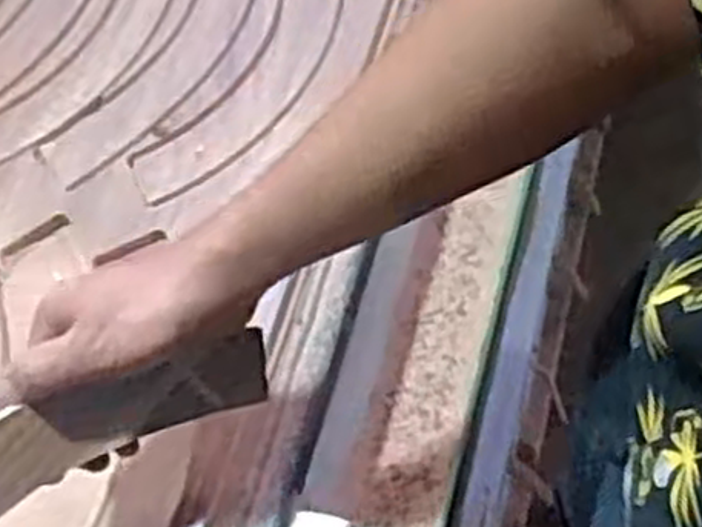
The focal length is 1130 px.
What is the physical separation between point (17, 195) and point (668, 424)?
1.802ft

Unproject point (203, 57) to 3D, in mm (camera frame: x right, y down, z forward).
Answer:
(-111, -157, 887)

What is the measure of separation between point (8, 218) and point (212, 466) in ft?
0.847

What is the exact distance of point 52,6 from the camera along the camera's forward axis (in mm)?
951

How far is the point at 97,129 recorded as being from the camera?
2.881 feet

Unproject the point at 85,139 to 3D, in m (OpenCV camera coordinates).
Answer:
(-0.198, -0.092, 0.876)

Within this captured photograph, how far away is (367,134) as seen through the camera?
559 millimetres

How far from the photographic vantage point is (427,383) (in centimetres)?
87.6

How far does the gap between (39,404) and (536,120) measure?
29.7 centimetres

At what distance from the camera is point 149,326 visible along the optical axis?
1.920 feet

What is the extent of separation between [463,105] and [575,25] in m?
0.065

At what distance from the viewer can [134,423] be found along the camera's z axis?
63.0 centimetres

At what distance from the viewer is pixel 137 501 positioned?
70.8cm

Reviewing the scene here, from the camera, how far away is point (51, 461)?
2.007 feet

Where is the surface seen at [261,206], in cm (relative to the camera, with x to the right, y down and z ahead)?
(-4.4, -2.8, 57.7)

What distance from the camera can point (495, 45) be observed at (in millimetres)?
534

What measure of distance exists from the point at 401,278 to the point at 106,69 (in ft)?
0.930
